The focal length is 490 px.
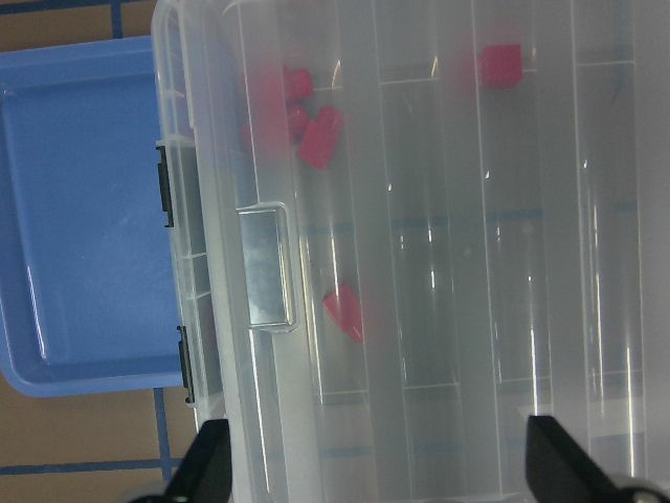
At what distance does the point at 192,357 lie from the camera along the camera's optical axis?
11.58 inches

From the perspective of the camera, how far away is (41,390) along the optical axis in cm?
46.8

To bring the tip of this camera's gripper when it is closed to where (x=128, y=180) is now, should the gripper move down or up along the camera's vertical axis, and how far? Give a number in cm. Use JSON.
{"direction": "up", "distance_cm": 12.9}

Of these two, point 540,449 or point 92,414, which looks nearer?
point 540,449

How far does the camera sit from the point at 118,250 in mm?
482

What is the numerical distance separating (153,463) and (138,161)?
0.31 meters

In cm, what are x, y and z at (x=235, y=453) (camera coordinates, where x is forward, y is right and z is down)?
(31.5, -6.7, 12.9)

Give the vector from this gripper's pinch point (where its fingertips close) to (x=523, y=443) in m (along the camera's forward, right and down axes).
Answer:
(0.150, 0.107, 0.064)

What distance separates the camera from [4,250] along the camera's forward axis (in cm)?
47.2

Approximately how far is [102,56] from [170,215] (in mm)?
258

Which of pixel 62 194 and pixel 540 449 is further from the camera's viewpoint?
pixel 62 194

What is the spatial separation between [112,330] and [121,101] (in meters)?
0.23

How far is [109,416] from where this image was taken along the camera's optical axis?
49.9cm

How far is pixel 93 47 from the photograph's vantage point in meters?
0.45

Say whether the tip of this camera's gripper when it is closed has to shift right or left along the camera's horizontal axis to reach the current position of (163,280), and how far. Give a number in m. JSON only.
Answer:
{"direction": "left", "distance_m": 0.185}

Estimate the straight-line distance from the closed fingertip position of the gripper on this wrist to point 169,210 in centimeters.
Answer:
18.6

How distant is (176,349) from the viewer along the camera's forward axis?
1.602 feet

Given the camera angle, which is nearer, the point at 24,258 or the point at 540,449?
the point at 540,449

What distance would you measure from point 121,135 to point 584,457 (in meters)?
0.47

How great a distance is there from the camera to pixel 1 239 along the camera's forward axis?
0.47 metres

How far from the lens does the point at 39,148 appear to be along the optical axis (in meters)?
0.47

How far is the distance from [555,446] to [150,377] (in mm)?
422

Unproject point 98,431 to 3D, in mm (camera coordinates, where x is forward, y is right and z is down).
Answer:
(501, -247, 184)

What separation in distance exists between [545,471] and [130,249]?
0.44 metres

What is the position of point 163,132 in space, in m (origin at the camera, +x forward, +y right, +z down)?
(0.277, -0.099, -0.069)
